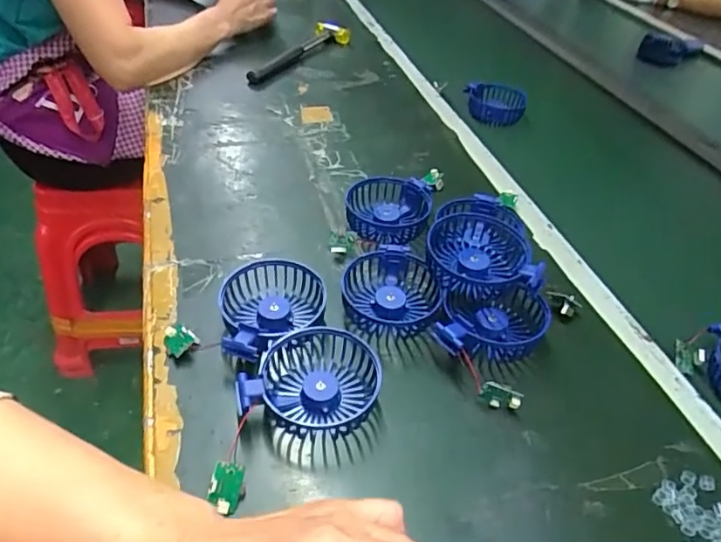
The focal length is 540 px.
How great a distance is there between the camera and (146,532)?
0.842 ft

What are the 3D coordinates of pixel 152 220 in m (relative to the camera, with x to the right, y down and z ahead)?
(-0.214, -0.052, 0.555)

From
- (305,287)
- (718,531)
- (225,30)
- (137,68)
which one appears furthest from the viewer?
(225,30)

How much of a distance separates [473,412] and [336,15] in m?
0.87

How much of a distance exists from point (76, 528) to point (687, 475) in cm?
38.7

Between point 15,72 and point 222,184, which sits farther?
point 15,72

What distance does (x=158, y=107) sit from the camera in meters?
0.72

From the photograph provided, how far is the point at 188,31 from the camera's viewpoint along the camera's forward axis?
802mm

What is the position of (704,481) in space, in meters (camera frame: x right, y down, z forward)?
(0.241, 0.147, 0.378)

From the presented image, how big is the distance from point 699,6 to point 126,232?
1451mm

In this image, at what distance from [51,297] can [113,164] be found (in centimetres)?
36.3

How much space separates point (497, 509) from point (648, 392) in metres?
0.17

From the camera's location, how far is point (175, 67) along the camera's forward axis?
802mm

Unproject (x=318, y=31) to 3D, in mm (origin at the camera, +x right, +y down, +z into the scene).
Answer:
(-71, -399, 899)

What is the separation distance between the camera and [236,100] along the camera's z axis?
2.494 feet

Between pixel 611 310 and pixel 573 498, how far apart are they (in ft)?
0.67

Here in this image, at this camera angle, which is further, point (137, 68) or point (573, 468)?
point (137, 68)

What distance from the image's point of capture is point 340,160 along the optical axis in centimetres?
66.3

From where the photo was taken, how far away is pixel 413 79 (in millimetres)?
830

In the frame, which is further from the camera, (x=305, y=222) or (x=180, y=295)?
(x=305, y=222)

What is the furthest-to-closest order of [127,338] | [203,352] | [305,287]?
[127,338] → [305,287] → [203,352]

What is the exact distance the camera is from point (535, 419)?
417 millimetres

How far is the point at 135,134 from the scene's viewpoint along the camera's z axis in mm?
863
